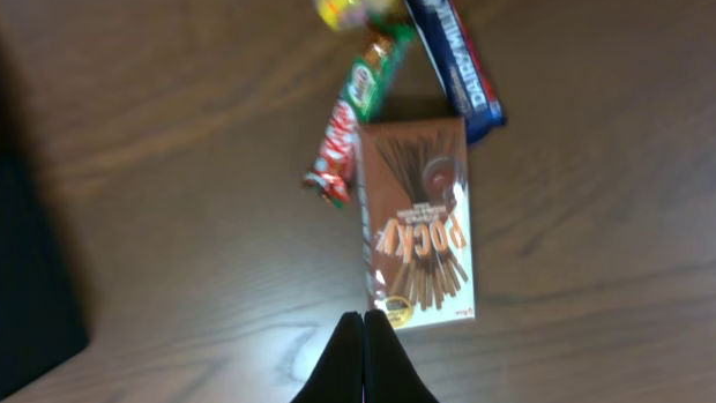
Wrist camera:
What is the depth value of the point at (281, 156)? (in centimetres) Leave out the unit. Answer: 30
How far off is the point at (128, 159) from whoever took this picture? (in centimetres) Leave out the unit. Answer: 31
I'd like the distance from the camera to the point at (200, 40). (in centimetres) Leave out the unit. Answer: 29
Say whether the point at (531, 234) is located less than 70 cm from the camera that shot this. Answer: Yes.
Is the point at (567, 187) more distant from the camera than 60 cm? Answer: No.
